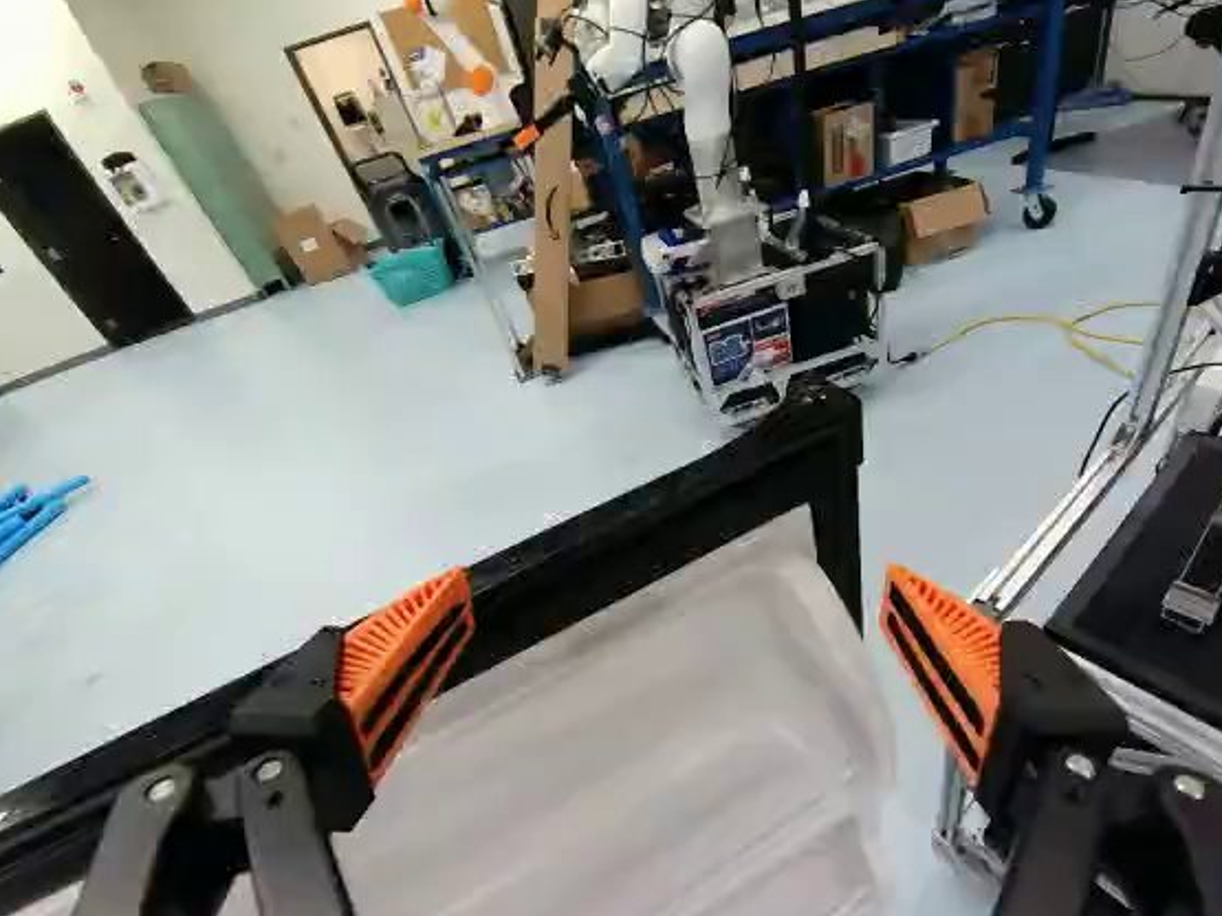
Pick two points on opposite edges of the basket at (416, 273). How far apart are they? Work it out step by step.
True span ≈ 48.3 cm
Edge pixels: (382, 286), (446, 262)
Apparent span = sqrt((446 - 382)^2 + (286 - 262)^2) = 68 px
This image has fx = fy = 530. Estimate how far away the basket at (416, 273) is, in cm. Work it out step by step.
Depth = focal length * true span / apparent span = 530 * 48.3 / 68 = 376.5 cm
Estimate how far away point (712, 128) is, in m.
1.311
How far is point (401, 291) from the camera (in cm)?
381.4
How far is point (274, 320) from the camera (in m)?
4.608
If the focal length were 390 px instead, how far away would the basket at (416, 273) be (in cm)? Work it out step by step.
Depth = focal length * true span / apparent span = 390 * 48.3 / 68 = 277.0 cm
